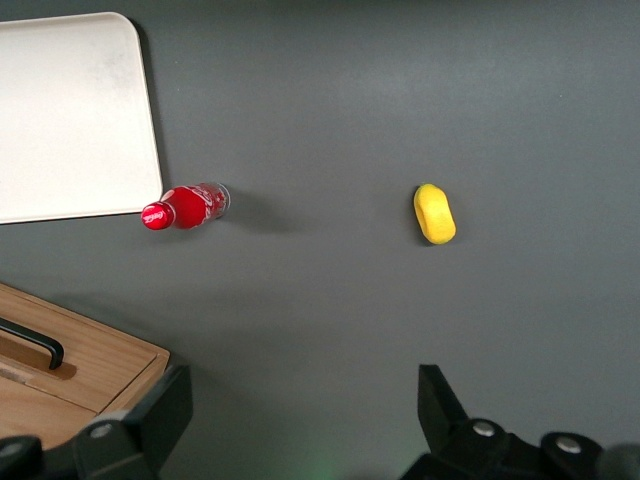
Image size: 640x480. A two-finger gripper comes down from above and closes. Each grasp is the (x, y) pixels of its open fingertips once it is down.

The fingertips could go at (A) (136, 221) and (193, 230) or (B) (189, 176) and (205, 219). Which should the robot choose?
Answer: A

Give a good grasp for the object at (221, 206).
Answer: [[159, 191], [181, 231]]

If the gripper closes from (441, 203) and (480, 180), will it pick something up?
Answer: No

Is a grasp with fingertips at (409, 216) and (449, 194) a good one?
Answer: Yes

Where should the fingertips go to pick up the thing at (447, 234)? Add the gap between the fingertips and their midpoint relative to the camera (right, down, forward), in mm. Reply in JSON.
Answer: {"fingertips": [[410, 220], [451, 207]], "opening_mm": 61, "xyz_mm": [152, -38, 552]}

